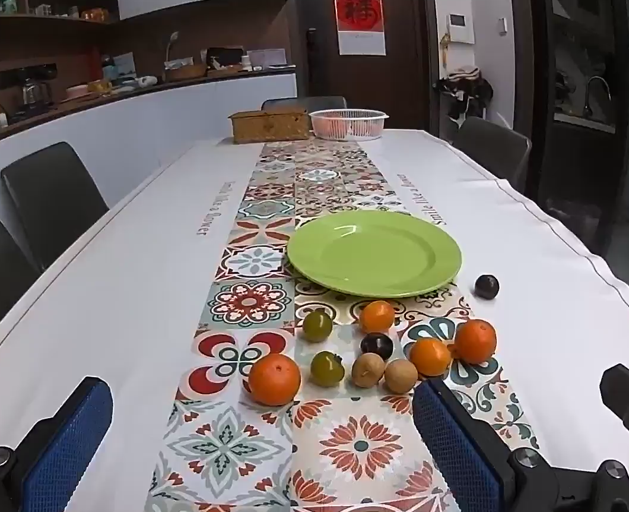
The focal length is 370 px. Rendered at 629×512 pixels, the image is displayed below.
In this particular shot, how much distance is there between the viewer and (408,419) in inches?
10.02

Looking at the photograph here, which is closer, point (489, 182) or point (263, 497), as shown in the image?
point (263, 497)

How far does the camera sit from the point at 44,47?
1.33 m

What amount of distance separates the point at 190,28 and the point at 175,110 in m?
0.62

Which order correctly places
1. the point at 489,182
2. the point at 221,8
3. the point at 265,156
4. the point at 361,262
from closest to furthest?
the point at 361,262
the point at 489,182
the point at 265,156
the point at 221,8

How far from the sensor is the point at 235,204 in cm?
65.7

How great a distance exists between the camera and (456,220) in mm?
575

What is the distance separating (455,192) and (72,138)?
1.36 meters

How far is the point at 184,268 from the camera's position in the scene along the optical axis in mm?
459

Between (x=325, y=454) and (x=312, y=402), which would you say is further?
(x=312, y=402)

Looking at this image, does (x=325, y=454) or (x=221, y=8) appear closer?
(x=325, y=454)

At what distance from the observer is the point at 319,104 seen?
1422 mm

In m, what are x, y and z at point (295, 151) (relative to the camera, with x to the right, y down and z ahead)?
(-0.051, -0.304, 1.028)

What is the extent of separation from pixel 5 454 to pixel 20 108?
188.6 cm

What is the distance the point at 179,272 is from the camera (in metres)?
0.45

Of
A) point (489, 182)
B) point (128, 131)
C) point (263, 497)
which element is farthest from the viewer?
point (128, 131)

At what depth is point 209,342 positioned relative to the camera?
334 millimetres

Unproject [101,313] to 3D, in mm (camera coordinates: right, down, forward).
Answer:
(-251, 67, 375)

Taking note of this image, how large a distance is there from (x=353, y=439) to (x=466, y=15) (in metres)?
2.70

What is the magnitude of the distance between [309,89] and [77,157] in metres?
1.70

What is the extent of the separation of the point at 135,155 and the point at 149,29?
1018 millimetres

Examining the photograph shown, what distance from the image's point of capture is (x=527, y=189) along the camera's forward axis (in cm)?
196.2

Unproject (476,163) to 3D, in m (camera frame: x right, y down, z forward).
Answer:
(0.446, -0.252, 0.906)
